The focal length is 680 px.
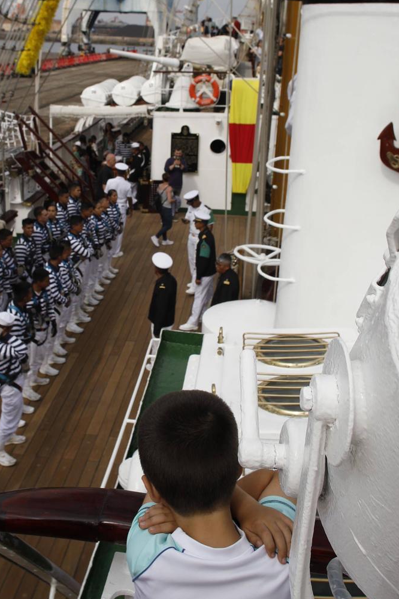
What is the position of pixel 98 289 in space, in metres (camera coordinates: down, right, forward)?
(-0.14, -1.42, 9.57)

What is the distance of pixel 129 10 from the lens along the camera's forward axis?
40804 mm

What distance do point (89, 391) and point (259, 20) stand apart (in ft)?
71.5

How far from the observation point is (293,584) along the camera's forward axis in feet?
4.04

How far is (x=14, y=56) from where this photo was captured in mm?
13277

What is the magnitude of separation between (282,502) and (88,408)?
203 inches

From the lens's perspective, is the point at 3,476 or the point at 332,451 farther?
the point at 3,476

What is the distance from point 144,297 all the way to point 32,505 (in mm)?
7624

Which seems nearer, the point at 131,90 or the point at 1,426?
the point at 1,426

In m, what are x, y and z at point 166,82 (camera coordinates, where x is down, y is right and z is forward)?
(-5.33, -0.78, 16.29)

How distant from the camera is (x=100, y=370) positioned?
24.0 ft

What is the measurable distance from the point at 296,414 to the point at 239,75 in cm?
1633

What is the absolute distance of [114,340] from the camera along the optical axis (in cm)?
806

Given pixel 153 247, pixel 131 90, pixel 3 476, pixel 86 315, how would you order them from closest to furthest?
pixel 3 476, pixel 86 315, pixel 153 247, pixel 131 90

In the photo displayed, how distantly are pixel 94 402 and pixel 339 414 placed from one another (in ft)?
19.0

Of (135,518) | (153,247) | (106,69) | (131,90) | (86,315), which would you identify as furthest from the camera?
(106,69)

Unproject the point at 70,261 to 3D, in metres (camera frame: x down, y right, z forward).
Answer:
(-0.43, -1.48, 7.72)

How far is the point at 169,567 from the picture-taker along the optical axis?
1.30 m

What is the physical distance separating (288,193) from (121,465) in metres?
1.74

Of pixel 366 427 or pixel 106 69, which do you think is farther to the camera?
pixel 106 69

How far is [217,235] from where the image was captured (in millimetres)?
11541

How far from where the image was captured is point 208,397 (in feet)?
4.76

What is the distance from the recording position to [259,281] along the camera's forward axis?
21.3ft
